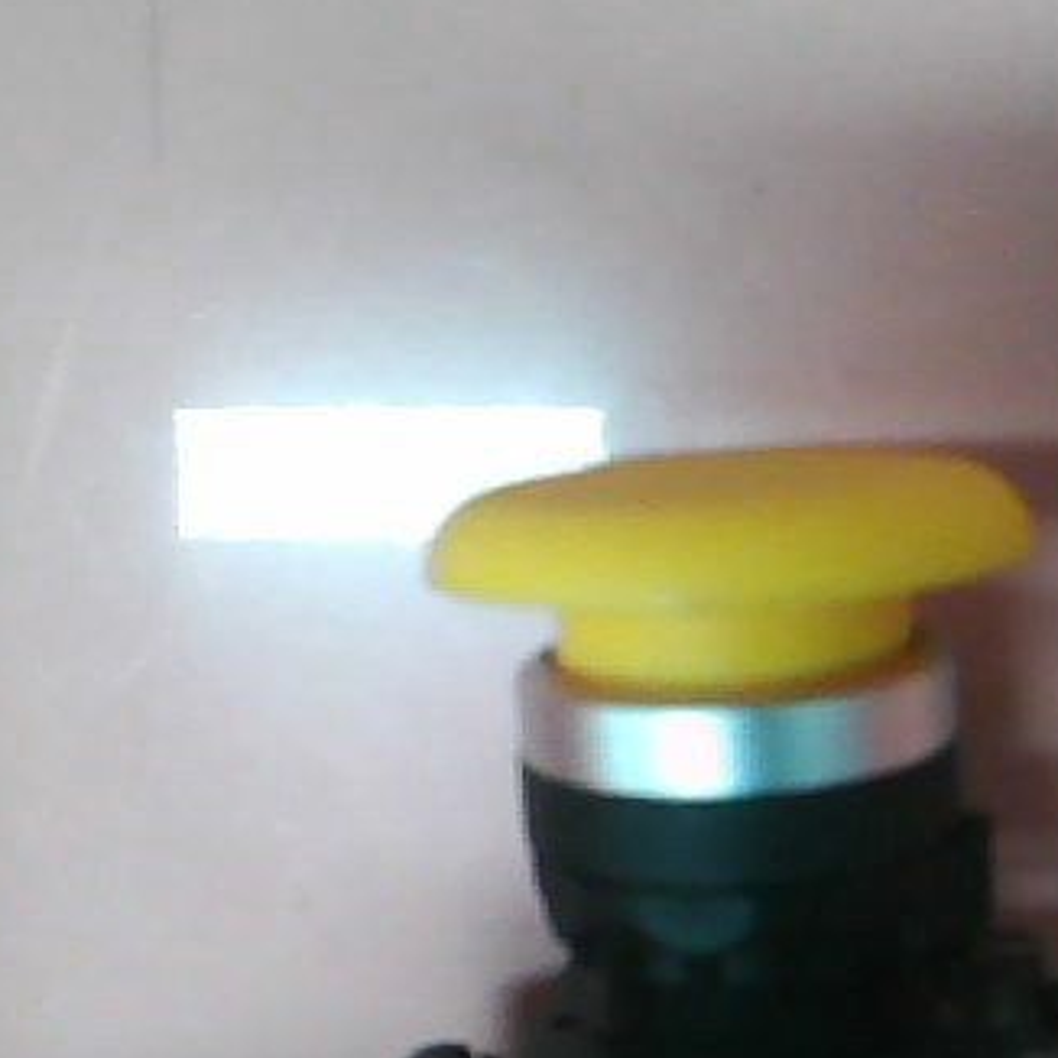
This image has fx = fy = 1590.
real length of the yellow-capped push-button (centimeters) = 3.4
